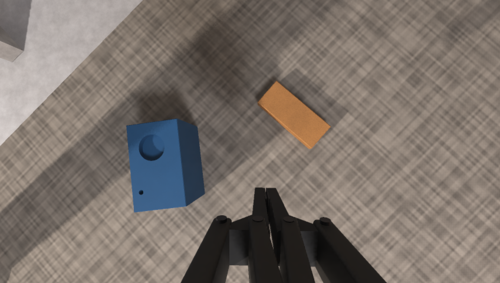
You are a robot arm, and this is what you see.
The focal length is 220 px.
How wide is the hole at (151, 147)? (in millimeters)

25 mm

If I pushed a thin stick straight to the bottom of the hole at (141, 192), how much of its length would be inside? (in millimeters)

5 mm

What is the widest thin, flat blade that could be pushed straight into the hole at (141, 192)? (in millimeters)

4 mm

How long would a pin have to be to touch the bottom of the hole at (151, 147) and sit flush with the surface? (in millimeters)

7 mm

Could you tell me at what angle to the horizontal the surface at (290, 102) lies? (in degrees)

0°

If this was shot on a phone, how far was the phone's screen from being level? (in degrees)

5°

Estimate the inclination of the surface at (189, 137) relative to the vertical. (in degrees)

0°

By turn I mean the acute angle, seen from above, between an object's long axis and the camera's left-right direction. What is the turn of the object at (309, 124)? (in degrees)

42°

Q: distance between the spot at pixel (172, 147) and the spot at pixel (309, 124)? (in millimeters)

149 mm

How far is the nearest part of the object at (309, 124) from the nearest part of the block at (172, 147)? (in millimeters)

79 mm

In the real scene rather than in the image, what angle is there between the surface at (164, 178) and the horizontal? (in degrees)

0°

